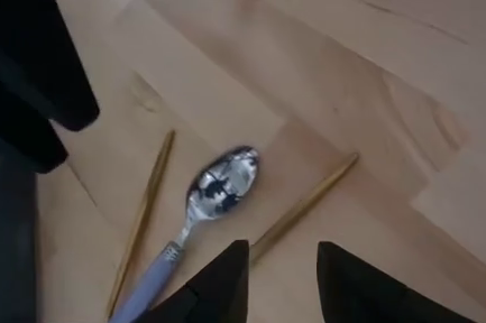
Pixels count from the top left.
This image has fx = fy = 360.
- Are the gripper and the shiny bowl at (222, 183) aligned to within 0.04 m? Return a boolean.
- true
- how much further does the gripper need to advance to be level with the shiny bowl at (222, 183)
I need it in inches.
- Moving straight along its axis, the tool tip reaches the level of the shiny bowl at (222, 183) after 3.9 in.
